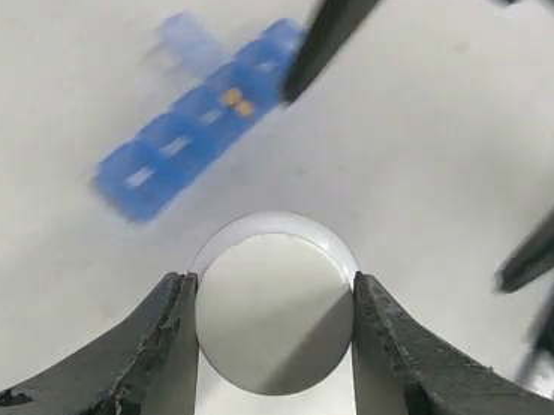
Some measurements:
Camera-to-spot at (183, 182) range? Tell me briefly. Around 32.5 cm.
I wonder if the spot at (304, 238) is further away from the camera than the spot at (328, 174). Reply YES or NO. NO
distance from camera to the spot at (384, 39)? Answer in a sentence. The spot at (384, 39) sits about 44.9 cm away.
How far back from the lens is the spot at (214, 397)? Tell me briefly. Looks like 30.7 cm.
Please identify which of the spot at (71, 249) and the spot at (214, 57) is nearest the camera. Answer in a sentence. That's the spot at (71, 249).
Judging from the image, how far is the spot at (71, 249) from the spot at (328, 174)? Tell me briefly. Roughly 16.7 cm in a straight line.
